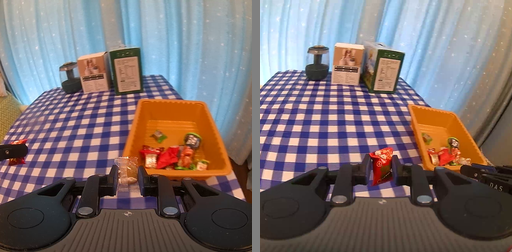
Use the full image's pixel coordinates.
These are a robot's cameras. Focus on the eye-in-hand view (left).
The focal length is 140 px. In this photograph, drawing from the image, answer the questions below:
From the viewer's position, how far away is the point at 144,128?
41.0 centimetres

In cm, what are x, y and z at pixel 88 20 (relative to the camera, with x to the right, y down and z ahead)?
(-24.3, -70.2, 75.3)

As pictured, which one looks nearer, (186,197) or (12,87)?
(186,197)

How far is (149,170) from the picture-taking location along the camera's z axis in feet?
0.797

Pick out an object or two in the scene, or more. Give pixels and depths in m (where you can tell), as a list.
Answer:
- green box (127, 71): 0.570 m
- clear-wrapped candy (128, 170)
- blue curtain (186, 48): 0.725 m
- white box (94, 75): 0.655 m
- dark glass jar (69, 79)

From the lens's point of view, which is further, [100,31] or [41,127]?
[100,31]

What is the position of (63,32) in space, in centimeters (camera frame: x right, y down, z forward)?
(-43.7, -66.1, 79.6)

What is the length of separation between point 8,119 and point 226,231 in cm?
150.6

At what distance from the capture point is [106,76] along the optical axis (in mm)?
658

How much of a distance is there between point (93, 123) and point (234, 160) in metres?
1.305

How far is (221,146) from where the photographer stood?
10.06 inches

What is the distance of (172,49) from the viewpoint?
30.28 inches

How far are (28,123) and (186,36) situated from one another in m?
0.949

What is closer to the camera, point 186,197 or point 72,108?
point 186,197

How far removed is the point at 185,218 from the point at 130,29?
0.959m

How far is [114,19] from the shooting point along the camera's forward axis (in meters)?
0.639

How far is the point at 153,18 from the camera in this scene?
631 millimetres

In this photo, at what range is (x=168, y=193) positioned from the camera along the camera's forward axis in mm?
70
